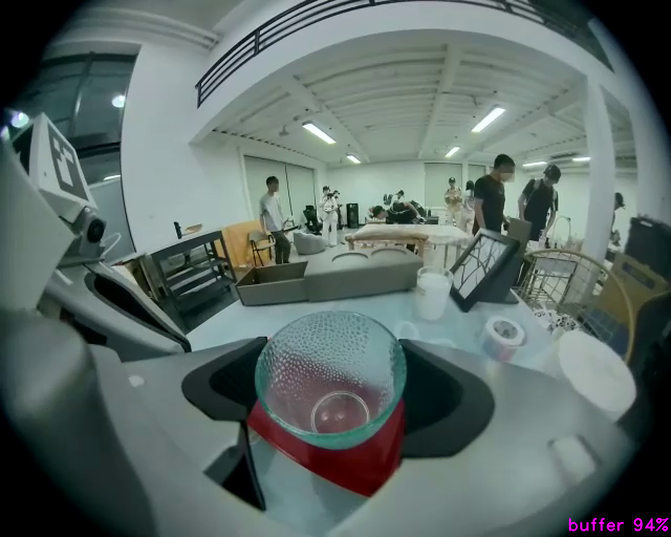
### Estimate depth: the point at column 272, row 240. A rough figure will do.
3.5 m.

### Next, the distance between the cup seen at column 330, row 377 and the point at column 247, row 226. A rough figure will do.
3.7 m.

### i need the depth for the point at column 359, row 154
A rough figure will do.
4.4 m.

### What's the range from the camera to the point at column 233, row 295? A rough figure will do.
1.7 m.

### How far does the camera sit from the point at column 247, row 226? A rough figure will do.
3.1 m.

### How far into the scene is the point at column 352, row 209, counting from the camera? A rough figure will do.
5.3 m.

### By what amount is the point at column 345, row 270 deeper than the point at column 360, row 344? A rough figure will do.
0.2 m.

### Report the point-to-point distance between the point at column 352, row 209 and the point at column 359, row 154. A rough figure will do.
1.8 m.

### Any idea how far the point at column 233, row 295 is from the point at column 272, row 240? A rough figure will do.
2.1 m.

